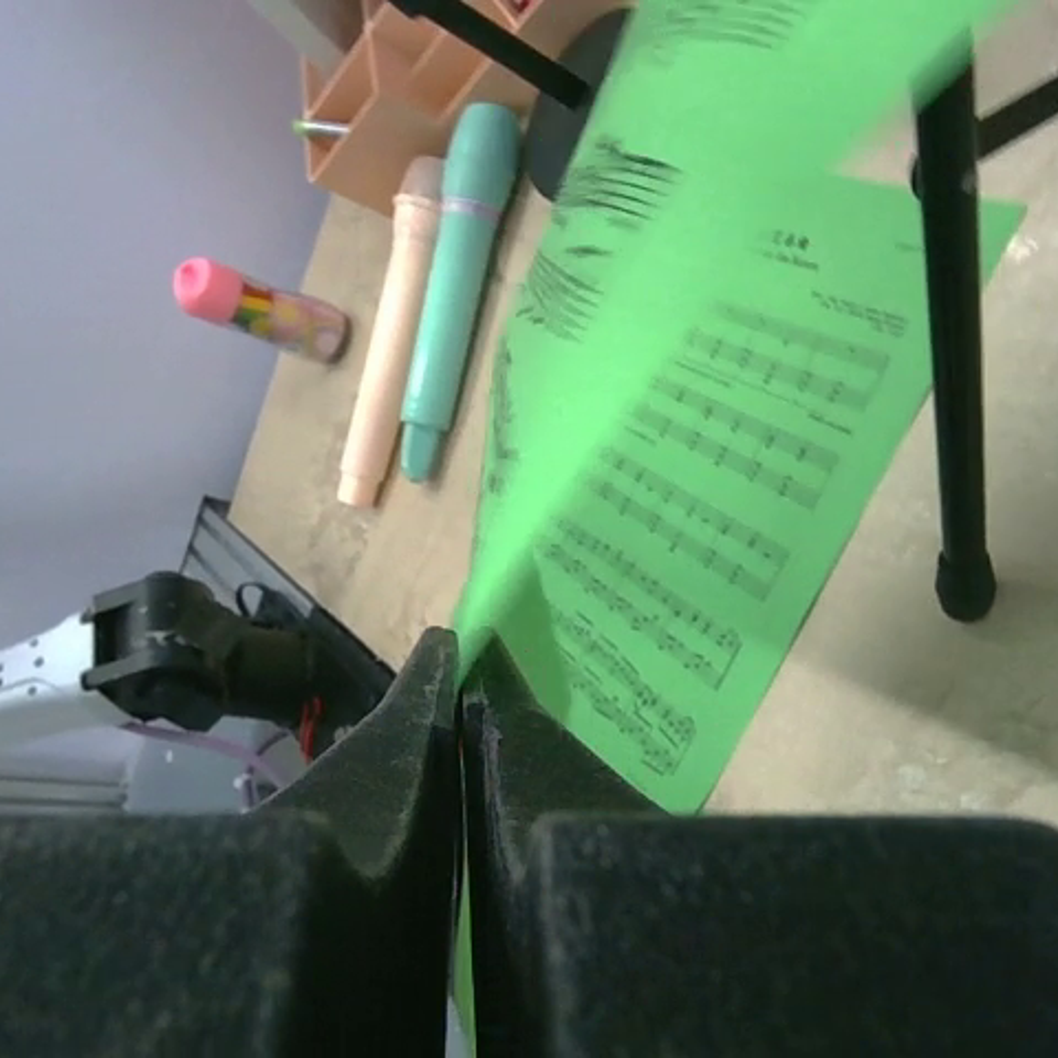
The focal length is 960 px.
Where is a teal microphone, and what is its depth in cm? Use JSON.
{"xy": [483, 153], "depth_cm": 57.9}
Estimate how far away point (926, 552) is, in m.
0.35
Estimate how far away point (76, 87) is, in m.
0.74
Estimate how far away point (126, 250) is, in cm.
79.6
